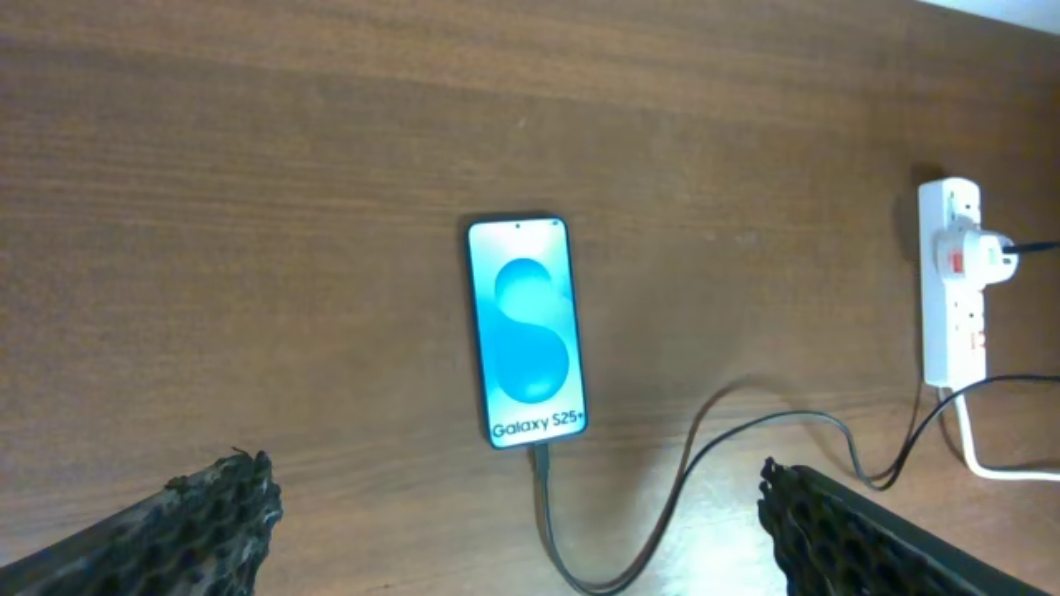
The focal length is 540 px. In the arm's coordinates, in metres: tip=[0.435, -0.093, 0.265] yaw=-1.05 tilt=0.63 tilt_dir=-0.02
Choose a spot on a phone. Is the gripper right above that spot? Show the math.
Phone: at (535, 411)
Going straight down, the gripper lands at: (382, 377)
Gap right in the picture ≈ 0.106 m
Gap up in the picture ≈ -0.025 m
Picture right, in the arm's axes = (cos(yaw), sin(yaw)) = (cos(-1.05), sin(-1.05)) = (0.498, -0.867)
Picture up, in the arm's axes = (-sin(yaw), cos(yaw)) = (0.867, 0.498)
Move = gap right * picture right + gap up * picture up = 0.106 * (0.498, -0.867) + (-0.025) * (0.867, 0.498) = (0.031, -0.104) m
Goal = tip + move = (0.435, -0.093) + (0.031, -0.104) = (0.466, -0.197) m
Distance to move = sqrt(0.031^2 + (-0.104)^2) = 0.109 m
Lined up (within 0.02 m)? 0.109 >= 0.02, so no
